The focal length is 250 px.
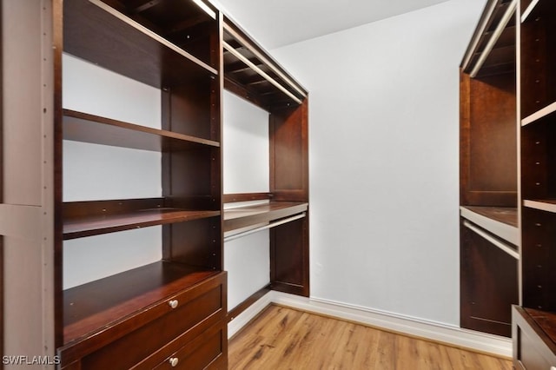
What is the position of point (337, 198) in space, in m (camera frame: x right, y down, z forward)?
(0.55, 0.12, 2.34)

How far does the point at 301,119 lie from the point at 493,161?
1.54 meters

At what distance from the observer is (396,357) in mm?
1774

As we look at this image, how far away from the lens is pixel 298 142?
248 cm

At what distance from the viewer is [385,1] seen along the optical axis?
1.93 m

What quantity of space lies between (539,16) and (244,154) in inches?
72.3

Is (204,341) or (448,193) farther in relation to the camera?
(448,193)

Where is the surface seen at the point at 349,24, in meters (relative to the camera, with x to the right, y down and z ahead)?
(0.63, -1.40, 2.21)

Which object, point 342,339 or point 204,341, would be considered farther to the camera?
point 342,339

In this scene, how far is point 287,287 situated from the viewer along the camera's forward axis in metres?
2.54

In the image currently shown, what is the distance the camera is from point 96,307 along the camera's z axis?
2.98ft

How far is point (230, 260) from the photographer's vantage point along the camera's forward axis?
2.04 meters

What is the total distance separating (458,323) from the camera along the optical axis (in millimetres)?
1908

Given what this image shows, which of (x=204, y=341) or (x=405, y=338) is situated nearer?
(x=204, y=341)

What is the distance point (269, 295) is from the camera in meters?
2.59

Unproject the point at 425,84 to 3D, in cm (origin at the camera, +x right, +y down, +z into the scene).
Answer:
(117, -79, 200)

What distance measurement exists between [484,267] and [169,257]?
7.02ft

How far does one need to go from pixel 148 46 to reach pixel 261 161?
1.52 meters

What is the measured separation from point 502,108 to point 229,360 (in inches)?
102

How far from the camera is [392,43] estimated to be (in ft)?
6.95

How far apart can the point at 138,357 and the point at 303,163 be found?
1.92 meters
